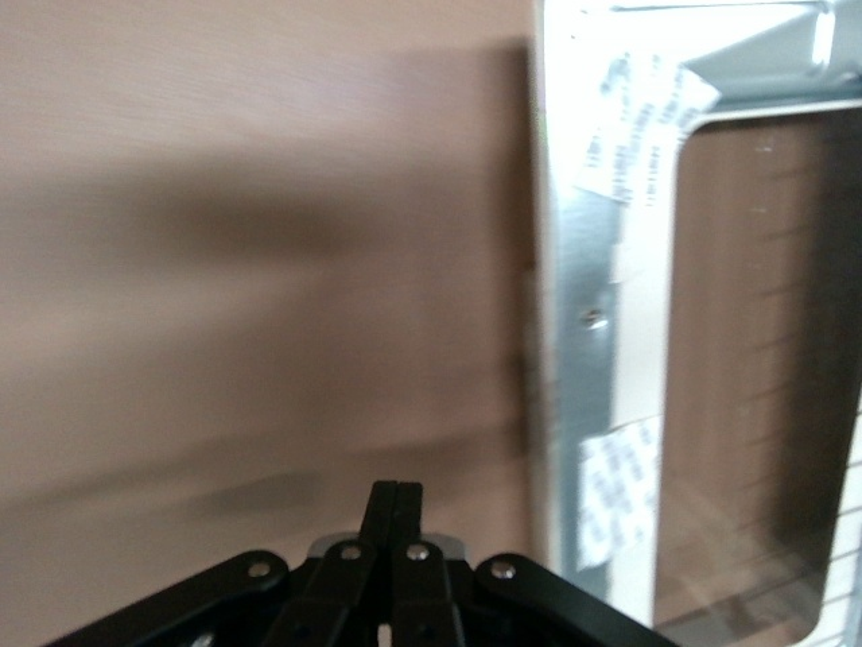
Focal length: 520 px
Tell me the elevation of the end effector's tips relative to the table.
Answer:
Approximately 1.2 in
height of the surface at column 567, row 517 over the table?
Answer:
Approximately 1.4 in
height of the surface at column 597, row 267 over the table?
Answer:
Approximately 1.4 in
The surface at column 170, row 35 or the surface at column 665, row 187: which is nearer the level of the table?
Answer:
The surface at column 170, row 35
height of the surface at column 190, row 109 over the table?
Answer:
Approximately 0.0 in
